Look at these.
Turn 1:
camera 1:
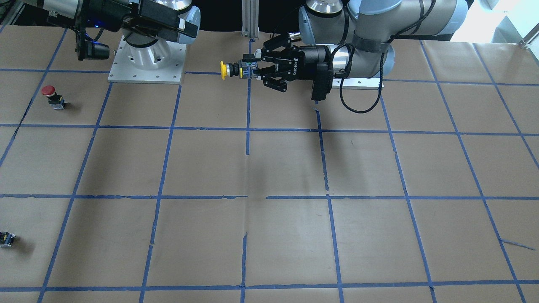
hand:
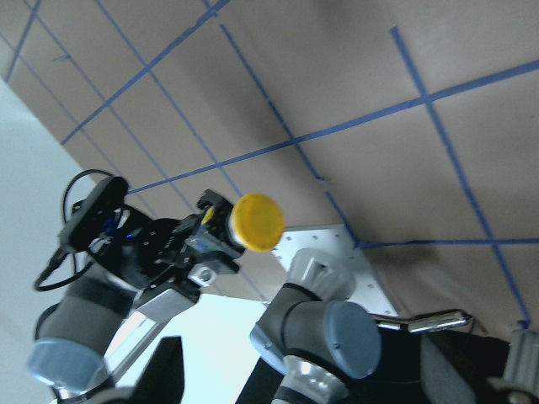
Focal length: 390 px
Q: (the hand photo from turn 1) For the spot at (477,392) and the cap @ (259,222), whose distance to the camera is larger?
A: cap @ (259,222)
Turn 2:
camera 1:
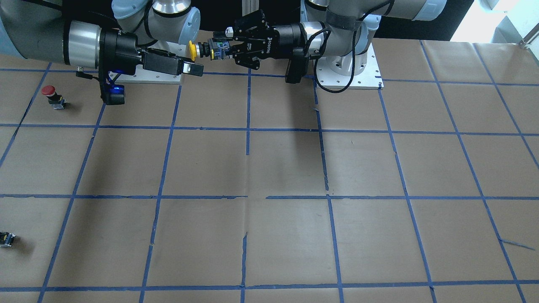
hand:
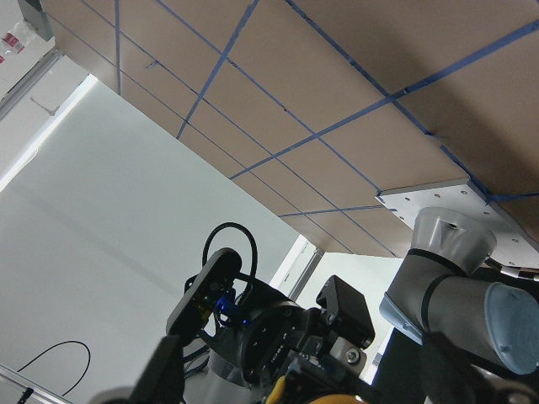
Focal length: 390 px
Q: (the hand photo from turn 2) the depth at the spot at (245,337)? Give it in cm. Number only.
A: 30
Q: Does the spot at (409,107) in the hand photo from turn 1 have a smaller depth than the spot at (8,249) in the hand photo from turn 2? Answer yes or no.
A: Yes.
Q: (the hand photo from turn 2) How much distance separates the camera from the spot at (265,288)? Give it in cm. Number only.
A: 35
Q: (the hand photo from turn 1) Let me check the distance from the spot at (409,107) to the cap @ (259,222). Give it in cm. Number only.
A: 28
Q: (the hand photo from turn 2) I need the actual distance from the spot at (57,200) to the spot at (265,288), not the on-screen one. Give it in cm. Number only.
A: 226
